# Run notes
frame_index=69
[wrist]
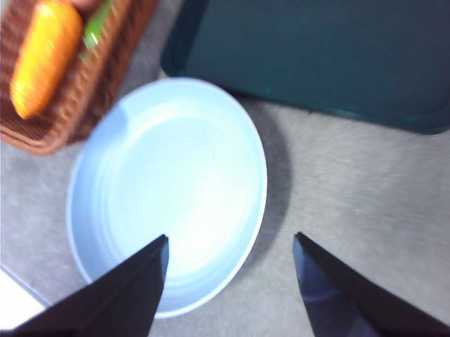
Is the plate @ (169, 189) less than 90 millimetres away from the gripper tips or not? No.
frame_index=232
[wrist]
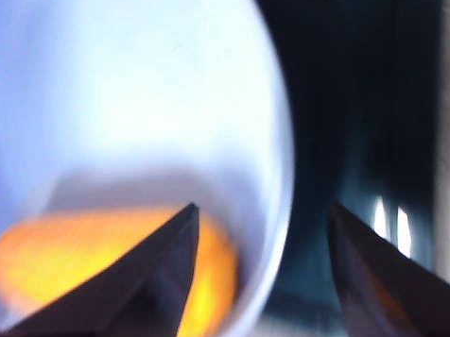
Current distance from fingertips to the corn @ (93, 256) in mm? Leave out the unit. 68
